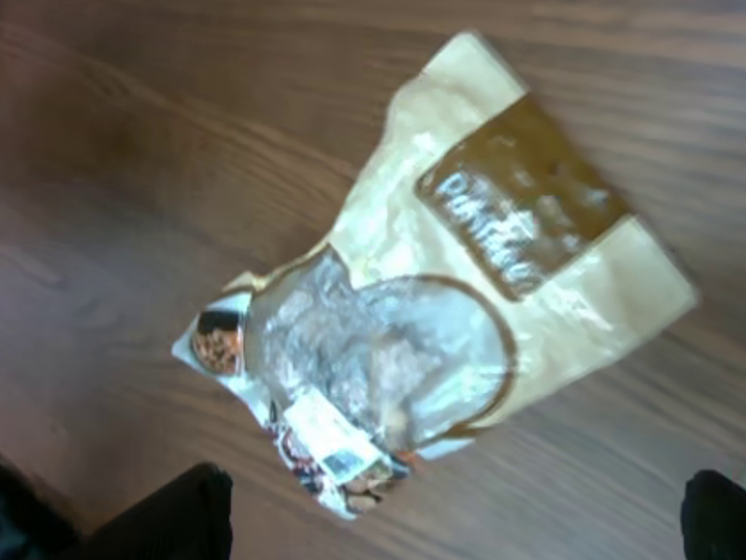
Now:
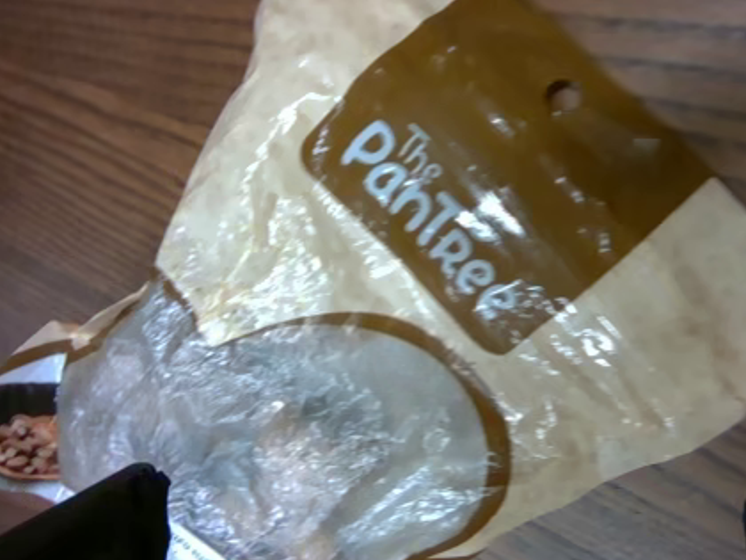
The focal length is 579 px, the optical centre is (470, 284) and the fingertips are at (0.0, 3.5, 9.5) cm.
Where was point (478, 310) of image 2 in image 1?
[505, 277]
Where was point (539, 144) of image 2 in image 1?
[542, 191]
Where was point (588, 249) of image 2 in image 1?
[566, 248]
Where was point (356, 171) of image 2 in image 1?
[444, 198]
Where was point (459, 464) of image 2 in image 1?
[488, 367]
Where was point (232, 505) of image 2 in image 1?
[354, 384]
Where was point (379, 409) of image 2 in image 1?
[445, 331]
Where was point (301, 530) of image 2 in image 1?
[392, 403]
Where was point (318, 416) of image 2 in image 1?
[409, 334]
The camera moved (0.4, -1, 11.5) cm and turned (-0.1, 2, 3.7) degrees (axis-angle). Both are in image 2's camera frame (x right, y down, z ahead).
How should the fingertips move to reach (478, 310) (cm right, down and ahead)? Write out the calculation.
In image 1: (505, 277)
Lens distortion: small
With the camera's turn undone = (505, 277) rotated by (0.1, -2, -3.7) degrees = (484, 274)
Disparity in y = 274 - 310 = -36 px
Pixels from centre = 274 - 284 = -10 px
Depth = (focal length * move down - pixels from centre * move ahead) / disparity = (579 * (-1) - (-10) * 11.5) / (-36) = (-579 - (-115)) / (-36) = -464 / (-36) = 12.9 cm
Right of the camera = (x - centre x) * depth / focal length = (478 - 470) * 12.9 / 579 = 0.2 cm
Down from the camera = (y - centre y) * depth / focal length = (310 - 284) * 12.9 / 579 = 0.6 cm
Offset = (right, down, depth) - fingertips = (0.2, 0.6, 12.9) - (0.0, 3.5, 9.5) = (0.2, -2.9, 3.4) cm
Between the fingers? no
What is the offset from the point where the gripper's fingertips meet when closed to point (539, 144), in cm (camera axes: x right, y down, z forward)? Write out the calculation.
In image 1: (542, 191)
Lens distortion: small
With the camera's turn undone = (542, 191) rotated by (0.1, -2, -3.7) degrees = (515, 187)
Disparity in y = 187 - 144 = 43 px
Pixels from centre = 187 - 284 = -97 px
Depth = (focal length * move down - pixels from centre * move ahead) / disparity = (579 * (-1) - (-97) * 11.5) / 43 = (-579 - (-1115.5)) / 43 = 536.5 / 43 = 12.5 cm
Right of the camera = (x - centre x) * depth / focal length = (539 - 470) * 12.5 / 579 = 1.5 cm
Down from the camera = (y - centre y) * depth / focal length = (144 - 284) * 12.5 / 579 = -3.0 cm
Offset = (right, down, depth) - fingertips = (1.5, -3.0, 12.5) - (0.0, 3.5, 9.5) = (1.5, -6.5, 3.0) cm
Between the fingers? no
